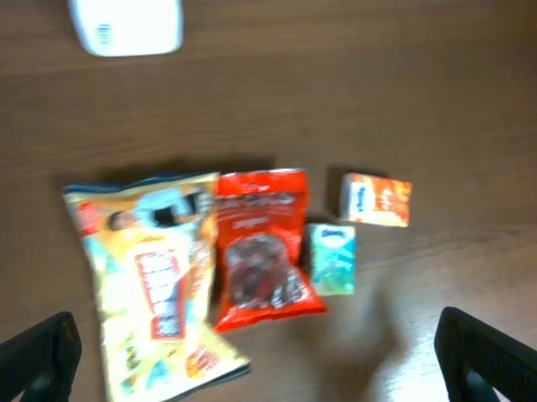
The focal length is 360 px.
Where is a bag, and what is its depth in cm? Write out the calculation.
Position in the image: (263, 197)
Edges: (250, 173), (270, 318)
Apparent size = √((270 − 250)² + (318 − 173)²) = 146 px
Physical size ≈ 14.3 cm
Depth = focal length × physical size / apparent size = 360 × 14.3 / 146 = 35.3 cm
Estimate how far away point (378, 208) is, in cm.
40.1
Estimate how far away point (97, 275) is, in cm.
33.6
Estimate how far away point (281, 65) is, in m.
0.420
